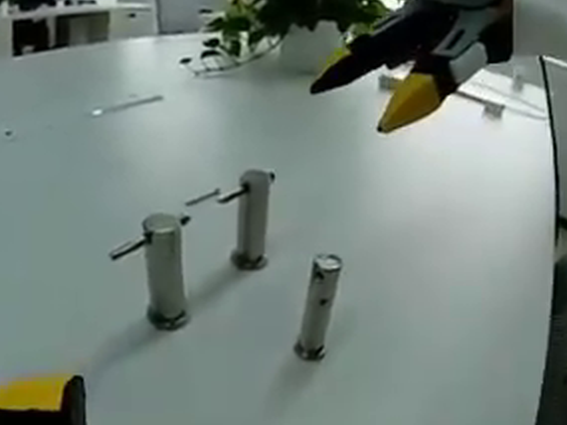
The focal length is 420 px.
Does the camera see point [275, 78] from a shorter distance than point [219, 251]? (Y/N)
=> N.
Does the camera see point [88, 227] from a shorter distance than point [223, 207]? (Y/N)
=> Y.
Does the camera see point [188, 382] from a shorter distance than point [72, 211]? (Y/N)
=> Y.
How far back from the lens is point [72, 243]?
=> About 282 mm.
Next, the distance between point [72, 211] and point [188, 382].
=> About 195 mm.
